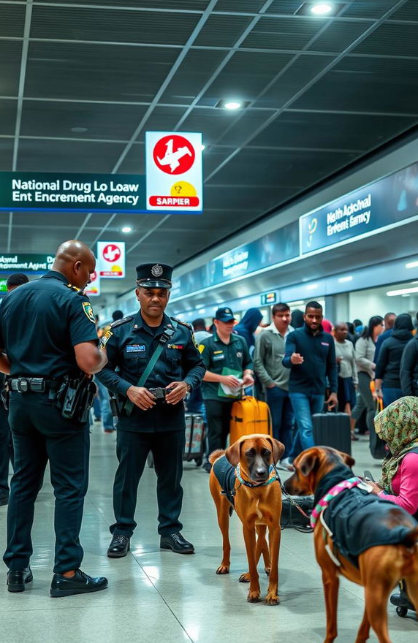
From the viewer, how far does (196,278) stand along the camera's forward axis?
78.8 feet

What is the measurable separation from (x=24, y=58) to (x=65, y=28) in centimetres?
98

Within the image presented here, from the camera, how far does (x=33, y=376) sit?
444cm

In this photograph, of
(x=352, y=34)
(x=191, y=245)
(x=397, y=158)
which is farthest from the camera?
(x=191, y=245)

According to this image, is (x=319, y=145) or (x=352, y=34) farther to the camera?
(x=319, y=145)

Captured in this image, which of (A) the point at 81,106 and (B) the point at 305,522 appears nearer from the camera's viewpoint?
(B) the point at 305,522

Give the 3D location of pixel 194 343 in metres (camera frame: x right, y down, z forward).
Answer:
(-0.10, 0.15, 5.71)

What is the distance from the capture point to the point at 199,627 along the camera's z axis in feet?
12.6

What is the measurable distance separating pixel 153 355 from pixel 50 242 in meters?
18.3

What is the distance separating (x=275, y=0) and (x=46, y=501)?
5030mm

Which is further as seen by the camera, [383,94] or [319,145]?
[319,145]

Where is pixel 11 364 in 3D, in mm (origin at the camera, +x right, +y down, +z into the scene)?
(-1096, 241, 4570)

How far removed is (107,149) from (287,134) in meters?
2.89

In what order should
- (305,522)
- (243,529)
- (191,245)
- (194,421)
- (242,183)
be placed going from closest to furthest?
(243,529) → (305,522) → (194,421) → (242,183) → (191,245)

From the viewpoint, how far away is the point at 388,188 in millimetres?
11073

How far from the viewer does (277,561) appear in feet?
13.8

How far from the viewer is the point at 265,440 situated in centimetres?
429

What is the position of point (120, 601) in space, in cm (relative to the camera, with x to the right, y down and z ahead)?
(-46, 146, 429)

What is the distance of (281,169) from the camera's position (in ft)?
46.9

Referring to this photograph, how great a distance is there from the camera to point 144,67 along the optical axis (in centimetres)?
918

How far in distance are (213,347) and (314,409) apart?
1.36 m

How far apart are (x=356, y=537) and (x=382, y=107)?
8.72 meters

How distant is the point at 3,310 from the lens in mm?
4567
